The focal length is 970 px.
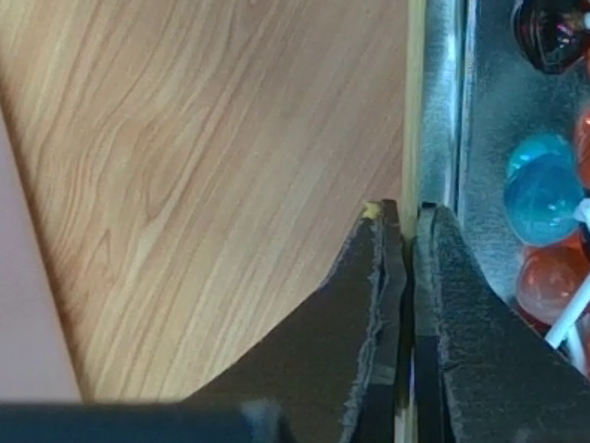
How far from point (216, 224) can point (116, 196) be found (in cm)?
2.4

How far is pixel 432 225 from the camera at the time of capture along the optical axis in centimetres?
13.1

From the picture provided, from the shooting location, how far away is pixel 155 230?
0.215 m

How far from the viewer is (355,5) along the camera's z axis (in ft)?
0.587

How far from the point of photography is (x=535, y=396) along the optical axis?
0.262 ft

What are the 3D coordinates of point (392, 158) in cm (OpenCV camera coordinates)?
(1.9, -1.2, 18.8)

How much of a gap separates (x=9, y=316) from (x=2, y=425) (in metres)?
0.180

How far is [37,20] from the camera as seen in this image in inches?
8.13

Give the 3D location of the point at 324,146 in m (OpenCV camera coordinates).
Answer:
(0.006, -0.015, 0.193)

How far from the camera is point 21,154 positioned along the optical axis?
22.0cm

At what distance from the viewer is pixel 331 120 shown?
19.0 cm

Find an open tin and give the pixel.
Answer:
(428, 17)

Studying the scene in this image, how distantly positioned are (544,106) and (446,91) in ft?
0.057

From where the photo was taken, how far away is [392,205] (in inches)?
5.80

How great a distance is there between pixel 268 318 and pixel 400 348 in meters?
0.116
